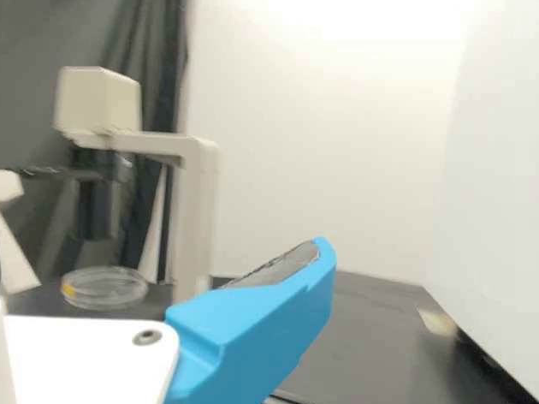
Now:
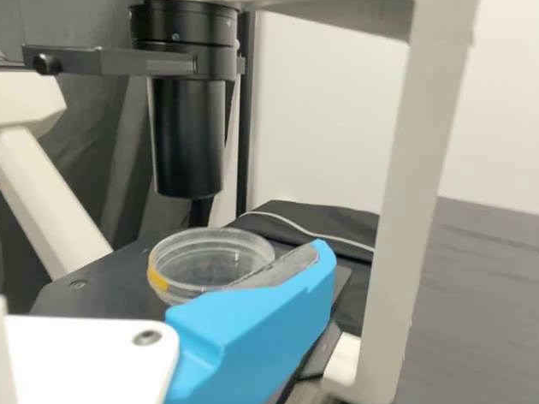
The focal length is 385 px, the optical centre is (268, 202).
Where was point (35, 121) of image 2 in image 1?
[1, 202]
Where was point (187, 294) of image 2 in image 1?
[83, 296]
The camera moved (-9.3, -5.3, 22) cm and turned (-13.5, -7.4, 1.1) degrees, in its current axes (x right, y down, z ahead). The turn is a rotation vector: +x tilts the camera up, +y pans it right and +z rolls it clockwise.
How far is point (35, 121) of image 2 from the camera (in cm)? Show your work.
Same point in image 1: (1, 202)
Lens distortion: small
Corrected for the turn = (1, 202) rotated by (13.5, 7.4, -1.1) degrees = (63, 118)
Disparity in x = 63 − 35 = 28 px
Pixels from centre = 63 − 268 = -205 px
Depth = (focal length × move right − pixels from centre × move ahead) ÷ disparity = (385 × (-9.3) − (-205) × 22) ÷ 28 = (-3580.5 − (-4510)) ÷ 28 = 929.5 ÷ 28 = 33.2 cm
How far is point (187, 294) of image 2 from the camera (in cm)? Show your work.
Same point in image 1: (83, 296)
Lens distortion: small
Corrected for the turn = (83, 296) rotated by (13.5, 7.4, -1.1) degrees = (146, 204)
Disparity in y = 204 − 294 = -90 px
Pixels from centre = 204 − 202 = 2 px
Depth = (focal length × move down − pixels from centre × move ahead) ÷ disparity = (385 × (-5.3) − 2 × 22) ÷ (-90) = (-2040.5 − 44) ÷ (-90) = -2084.5 ÷ (-90) = 23.2 cm
